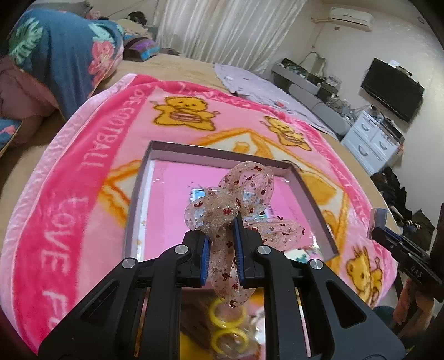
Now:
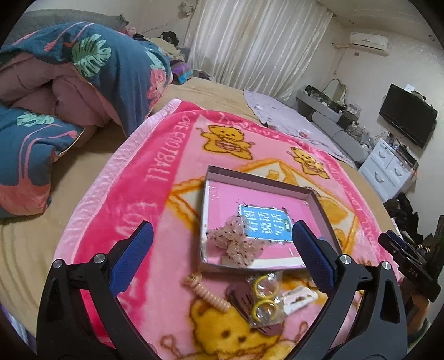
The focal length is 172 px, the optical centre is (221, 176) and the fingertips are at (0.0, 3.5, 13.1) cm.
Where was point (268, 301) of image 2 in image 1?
[231, 331]
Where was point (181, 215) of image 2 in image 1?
[114, 210]
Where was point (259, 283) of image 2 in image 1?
[216, 309]
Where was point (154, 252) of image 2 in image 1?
[81, 263]
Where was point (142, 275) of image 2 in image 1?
[70, 293]
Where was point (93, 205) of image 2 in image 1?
[27, 208]
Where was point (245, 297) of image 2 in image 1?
[199, 325]
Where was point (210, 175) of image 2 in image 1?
[156, 153]
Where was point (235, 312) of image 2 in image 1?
[188, 342]
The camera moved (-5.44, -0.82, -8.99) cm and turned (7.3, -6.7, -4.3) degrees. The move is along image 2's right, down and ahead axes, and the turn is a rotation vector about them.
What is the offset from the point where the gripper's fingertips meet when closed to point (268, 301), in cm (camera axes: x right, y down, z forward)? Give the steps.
Same point in image 1: (231, 331)
Lens distortion: too large to triangulate
Depth by eye ≈ 18.3 cm
Right of the camera ≈ 6.5 cm
Down from the camera ≈ 17.1 cm
Offset = (right, down, depth) - fingertips = (6.5, 17.1, 18.3) - (0.0, 3.5, 13.1) = (6.5, 13.6, 5.2) cm
Between the fingers? no
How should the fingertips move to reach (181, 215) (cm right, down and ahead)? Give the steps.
Same point in image 1: (114, 210)
Lens distortion: too large to triangulate
Depth by eye ≈ 29.6 cm
Right of the camera ≈ -7.2 cm
Down from the camera ≈ 7.0 cm
Offset = (right, down, depth) - fingertips = (-7.2, 7.0, 29.6) - (0.0, 3.5, 13.1) = (-7.2, 3.5, 16.5) cm
Between the fingers? no
